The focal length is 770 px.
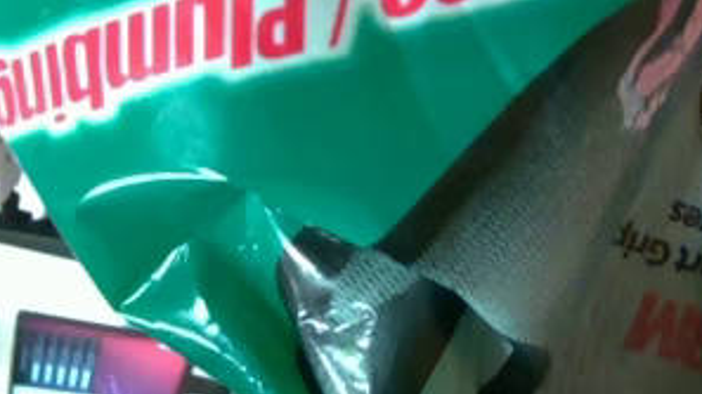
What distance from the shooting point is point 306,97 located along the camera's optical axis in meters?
0.068

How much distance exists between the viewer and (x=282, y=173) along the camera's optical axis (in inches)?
2.70

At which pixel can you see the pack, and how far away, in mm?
[672, 102], 76 mm

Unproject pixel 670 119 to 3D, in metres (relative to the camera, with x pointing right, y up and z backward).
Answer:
(0.033, 0.008, -0.077)

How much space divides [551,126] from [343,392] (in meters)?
0.031

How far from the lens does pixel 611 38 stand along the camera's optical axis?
6.9 centimetres

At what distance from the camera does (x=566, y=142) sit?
0.070m

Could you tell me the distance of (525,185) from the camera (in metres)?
0.070

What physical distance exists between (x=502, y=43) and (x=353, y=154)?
1.6 centimetres

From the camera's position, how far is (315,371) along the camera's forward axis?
0.239 ft

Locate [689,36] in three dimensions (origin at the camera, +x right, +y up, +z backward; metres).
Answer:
(0.033, 0.016, -0.072)

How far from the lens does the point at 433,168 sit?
68 millimetres

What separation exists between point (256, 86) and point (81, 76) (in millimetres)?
16

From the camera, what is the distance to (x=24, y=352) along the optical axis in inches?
65.16
